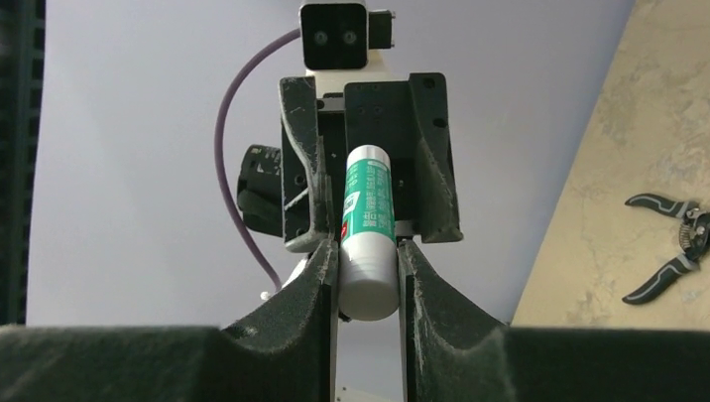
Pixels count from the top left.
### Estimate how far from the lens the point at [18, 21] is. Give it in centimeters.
241.7 cm.

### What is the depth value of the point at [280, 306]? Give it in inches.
3.9 in.

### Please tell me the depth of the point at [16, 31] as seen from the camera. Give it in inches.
95.4 in.

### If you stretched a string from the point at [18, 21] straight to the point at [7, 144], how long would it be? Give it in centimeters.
68.9 cm.

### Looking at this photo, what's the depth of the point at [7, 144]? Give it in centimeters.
255.3 cm.

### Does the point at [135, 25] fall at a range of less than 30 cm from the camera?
No.

